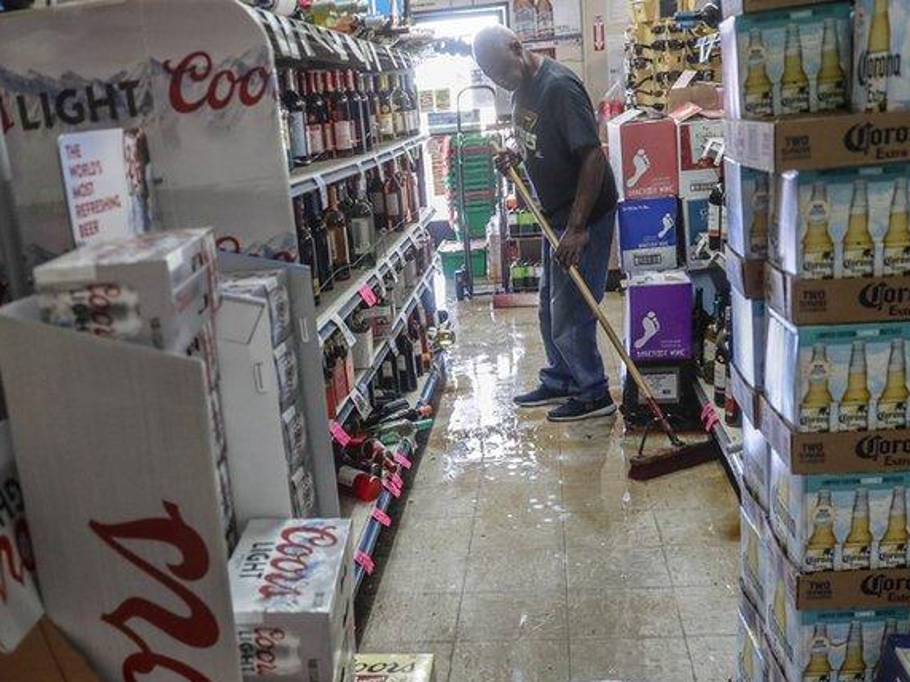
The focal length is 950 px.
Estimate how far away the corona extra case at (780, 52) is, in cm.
214.5
